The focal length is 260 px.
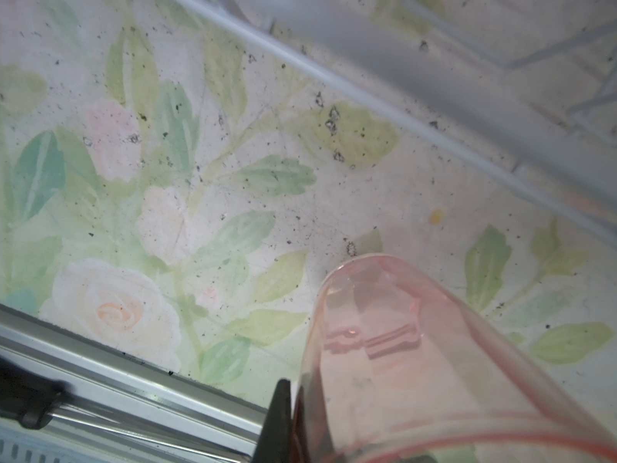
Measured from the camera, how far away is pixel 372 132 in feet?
0.47

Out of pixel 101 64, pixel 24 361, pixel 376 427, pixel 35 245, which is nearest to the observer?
pixel 376 427

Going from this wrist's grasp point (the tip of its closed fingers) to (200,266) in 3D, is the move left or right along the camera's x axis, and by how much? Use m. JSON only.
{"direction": "left", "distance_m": 0.063}

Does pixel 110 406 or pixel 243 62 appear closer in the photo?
pixel 243 62

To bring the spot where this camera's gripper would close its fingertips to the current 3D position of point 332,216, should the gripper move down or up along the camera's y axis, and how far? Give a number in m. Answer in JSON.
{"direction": "up", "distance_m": 0.063}

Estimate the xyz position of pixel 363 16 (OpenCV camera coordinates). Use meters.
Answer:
(0.026, -0.097, 0.131)

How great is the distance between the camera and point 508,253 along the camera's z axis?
0.536 ft

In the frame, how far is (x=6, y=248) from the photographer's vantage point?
15.2 centimetres

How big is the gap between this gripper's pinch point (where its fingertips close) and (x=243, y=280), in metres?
0.08

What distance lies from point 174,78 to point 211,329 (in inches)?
5.54

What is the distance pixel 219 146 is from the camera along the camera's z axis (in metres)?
0.14

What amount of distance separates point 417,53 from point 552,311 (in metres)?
0.17

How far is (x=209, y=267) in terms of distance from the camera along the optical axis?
16.0 cm

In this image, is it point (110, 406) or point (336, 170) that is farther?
point (110, 406)

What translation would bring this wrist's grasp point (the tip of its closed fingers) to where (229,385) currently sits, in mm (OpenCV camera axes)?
(-53, 50, 90)

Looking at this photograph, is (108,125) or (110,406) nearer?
(108,125)

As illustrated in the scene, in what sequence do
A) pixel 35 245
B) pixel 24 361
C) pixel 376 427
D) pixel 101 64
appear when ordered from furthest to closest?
pixel 24 361
pixel 35 245
pixel 101 64
pixel 376 427

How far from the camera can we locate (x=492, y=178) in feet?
0.50

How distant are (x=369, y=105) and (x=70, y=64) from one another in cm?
15.4

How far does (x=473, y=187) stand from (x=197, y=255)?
0.17m

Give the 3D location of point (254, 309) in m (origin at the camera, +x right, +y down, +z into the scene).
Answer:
(-0.036, 0.049, 0.167)

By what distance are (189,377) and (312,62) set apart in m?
0.20

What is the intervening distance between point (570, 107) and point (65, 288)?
1.012ft

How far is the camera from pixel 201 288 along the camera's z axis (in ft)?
0.53

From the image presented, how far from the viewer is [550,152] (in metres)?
0.15

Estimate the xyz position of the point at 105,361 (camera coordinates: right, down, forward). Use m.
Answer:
(-0.148, 0.088, 0.178)

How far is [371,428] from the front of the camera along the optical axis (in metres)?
0.10
